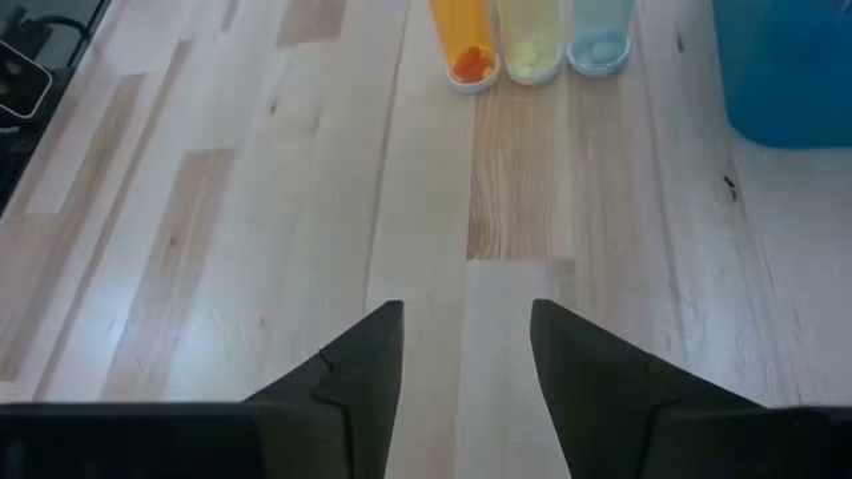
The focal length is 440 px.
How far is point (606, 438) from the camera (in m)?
0.071
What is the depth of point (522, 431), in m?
0.153
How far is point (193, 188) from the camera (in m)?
0.246
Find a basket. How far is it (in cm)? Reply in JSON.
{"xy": [792, 67], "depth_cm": 13.0}
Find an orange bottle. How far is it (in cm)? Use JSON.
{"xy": [463, 39], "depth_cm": 19.5}
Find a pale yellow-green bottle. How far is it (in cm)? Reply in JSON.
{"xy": [529, 37], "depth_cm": 19.4}
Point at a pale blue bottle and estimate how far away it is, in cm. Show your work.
Location: (601, 32)
Edges: (572, 36), (630, 39)
Span in pixels = sqrt((630 - 572)^2 + (39 - 36)^2) = 58 px
True span: about 2.6 cm
Depth = focal length * true span / span in pixels = 440 * 2.6 / 58 = 19.7 cm
